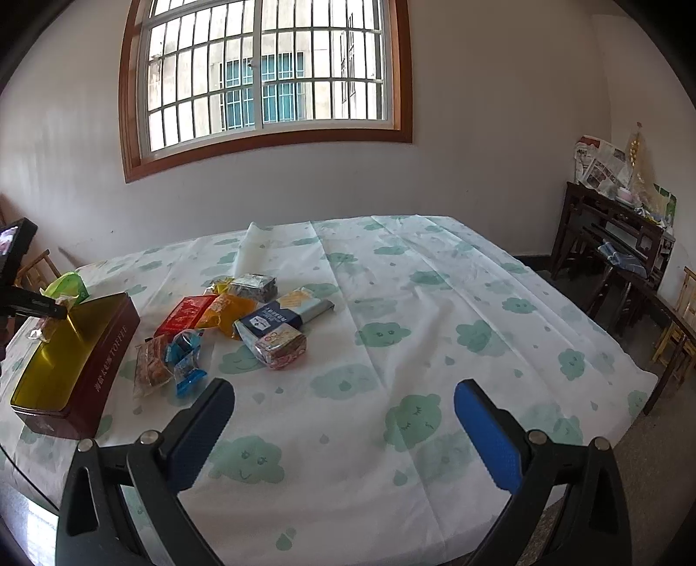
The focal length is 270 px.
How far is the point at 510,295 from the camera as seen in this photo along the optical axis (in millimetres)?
376

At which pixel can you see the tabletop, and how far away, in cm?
(435, 305), 36.0 cm

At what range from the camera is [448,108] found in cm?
109.3

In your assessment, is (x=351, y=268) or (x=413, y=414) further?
(x=351, y=268)

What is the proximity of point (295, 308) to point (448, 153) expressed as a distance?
4.557 ft

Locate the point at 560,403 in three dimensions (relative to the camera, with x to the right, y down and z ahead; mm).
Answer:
(234, 110, 200)

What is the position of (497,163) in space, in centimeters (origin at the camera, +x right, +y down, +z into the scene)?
(96.4, -85.4, 129.7)

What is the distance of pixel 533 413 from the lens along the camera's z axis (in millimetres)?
198

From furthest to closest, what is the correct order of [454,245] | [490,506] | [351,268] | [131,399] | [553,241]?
[553,241] → [454,245] → [351,268] → [131,399] → [490,506]

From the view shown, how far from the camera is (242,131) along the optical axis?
1117 millimetres

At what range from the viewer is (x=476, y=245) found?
0.55 metres

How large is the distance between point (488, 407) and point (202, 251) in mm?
627

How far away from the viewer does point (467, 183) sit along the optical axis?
1351mm

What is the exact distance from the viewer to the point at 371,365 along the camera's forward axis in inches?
10.67

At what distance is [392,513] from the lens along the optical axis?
5.67 inches

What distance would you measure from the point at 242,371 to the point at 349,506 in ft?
0.58

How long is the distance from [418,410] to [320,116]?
60.29 inches

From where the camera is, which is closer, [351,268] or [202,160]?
[351,268]
